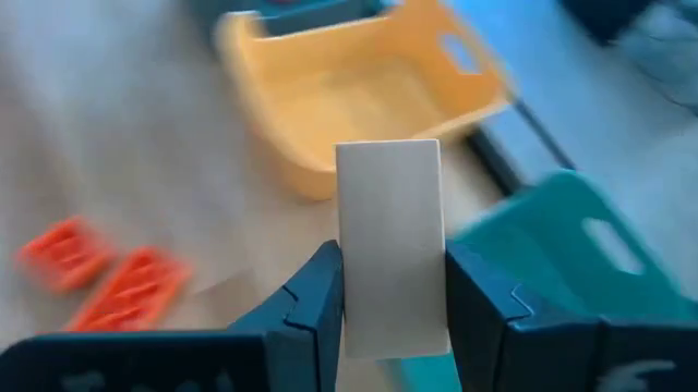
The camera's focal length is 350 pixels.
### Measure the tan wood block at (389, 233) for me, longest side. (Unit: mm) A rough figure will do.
59

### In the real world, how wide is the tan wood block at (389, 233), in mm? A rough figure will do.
28

